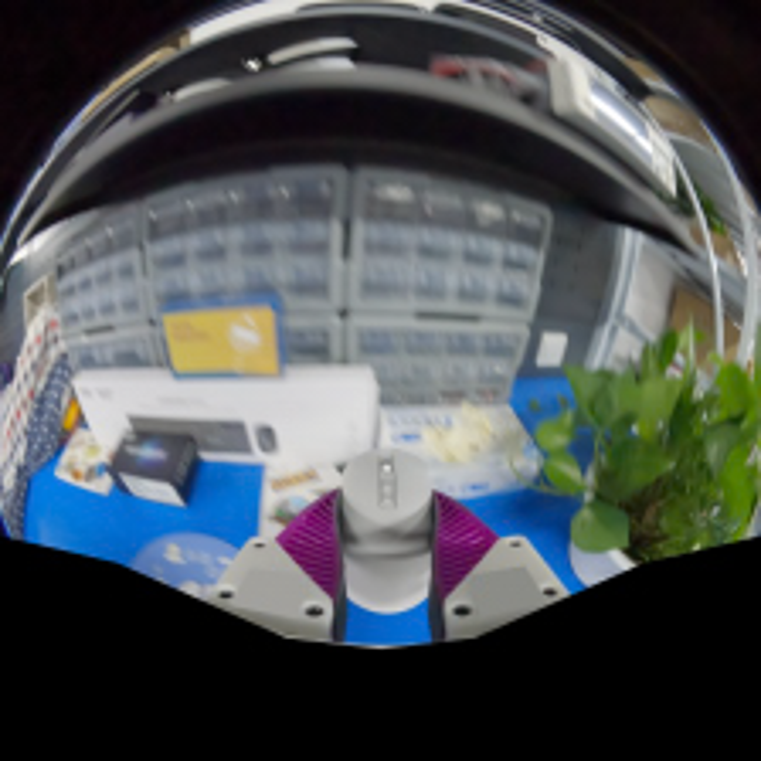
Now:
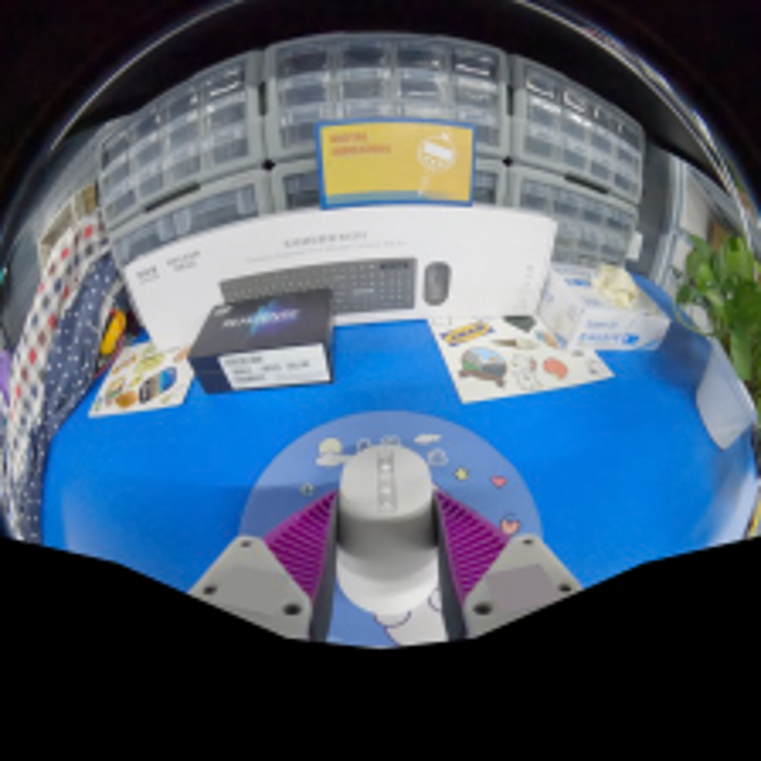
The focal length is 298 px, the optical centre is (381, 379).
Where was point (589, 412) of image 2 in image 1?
hidden
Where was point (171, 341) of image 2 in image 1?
[105, 440]
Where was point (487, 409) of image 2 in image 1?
hidden
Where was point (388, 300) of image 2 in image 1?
[234, 447]
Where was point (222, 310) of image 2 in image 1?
[128, 435]
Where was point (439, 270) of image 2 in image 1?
[265, 430]
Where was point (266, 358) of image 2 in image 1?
[144, 483]
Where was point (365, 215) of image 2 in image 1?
[202, 387]
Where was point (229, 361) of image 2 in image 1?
[126, 479]
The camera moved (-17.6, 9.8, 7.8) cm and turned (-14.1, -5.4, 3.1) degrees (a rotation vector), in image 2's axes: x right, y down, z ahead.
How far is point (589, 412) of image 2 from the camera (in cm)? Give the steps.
Match in image 1: hidden, so can't triangulate
Estimated depth ≈ 24.3 cm
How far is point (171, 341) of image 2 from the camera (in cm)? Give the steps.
Match in image 1: (105, 440)
Lens distortion: too large to triangulate
Estimated depth ≈ 32.6 cm
